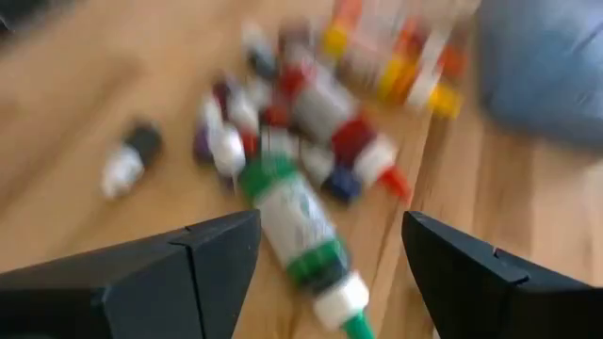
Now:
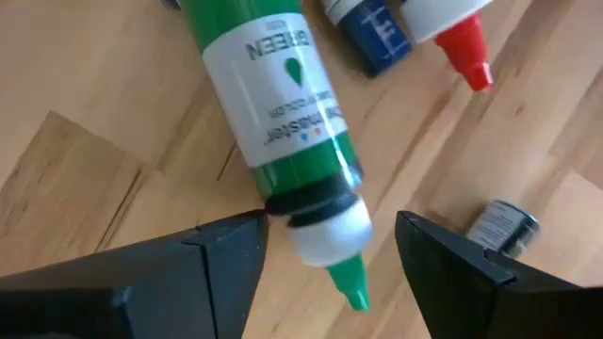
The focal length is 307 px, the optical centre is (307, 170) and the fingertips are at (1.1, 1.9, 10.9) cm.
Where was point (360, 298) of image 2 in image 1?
out of view
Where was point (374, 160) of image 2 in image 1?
[361, 254]
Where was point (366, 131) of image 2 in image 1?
[352, 238]
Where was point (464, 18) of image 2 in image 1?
[387, 167]
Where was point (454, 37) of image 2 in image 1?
[385, 177]
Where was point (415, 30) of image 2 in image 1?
[365, 180]
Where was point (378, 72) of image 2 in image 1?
[350, 205]
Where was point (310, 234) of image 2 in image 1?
[327, 302]
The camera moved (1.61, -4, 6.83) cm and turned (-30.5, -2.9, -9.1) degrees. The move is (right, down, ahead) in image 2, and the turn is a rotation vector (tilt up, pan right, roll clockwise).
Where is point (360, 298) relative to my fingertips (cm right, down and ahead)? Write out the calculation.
Same point in image 1: out of view, so can't triangulate
Depth by eye ≈ 10.5 cm
Right of the camera = (x − centre x) × depth / focal length = (360 − 307) × 10.5 / 307 = 1.8 cm
Down from the camera = (y − centre y) × depth / focal length = (298 − 170) × 10.5 / 307 = 4.4 cm
From the fingertips = (right, down, depth) − fingertips = (1.8, 4.4, 10.5) − (1.1, 1.9, 10.9) = (0.7, 2.5, -0.4) cm
Is that point where the fingertips would close? no
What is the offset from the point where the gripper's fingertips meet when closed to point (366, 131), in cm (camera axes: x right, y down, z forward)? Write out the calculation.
Same point in image 1: (352, 238)
Lens distortion: small
With the camera's turn undone = (352, 238) rotated by (30.5, 2.9, 9.1) degrees = (371, 79)
Parallax in y = 79 − 131 = -52 px
Pixels from centre = 79 − 170 = -91 px
Depth = (focal length × move down − pixels from centre × move ahead) / parallax = (307 × (-4) − (-91) × 6.83) / (-52) = (-1228 − (-621.53)) / (-52) = -606.47 / (-52) = 11.7 cm
Right of the camera = (x − centre x) × depth / focal length = (366 − 307) × 11.7 / 307 = 2.2 cm
Down from the camera = (y − centre y) × depth / focal length = (131 − 170) × 11.7 / 307 = -1.5 cm
From the fingertips = (right, down, depth) − fingertips = (2.2, -1.5, 11.7) − (1.1, 1.9, 10.9) = (1.1, -3.4, 0.8) cm
Is that point where the fingertips would close? no
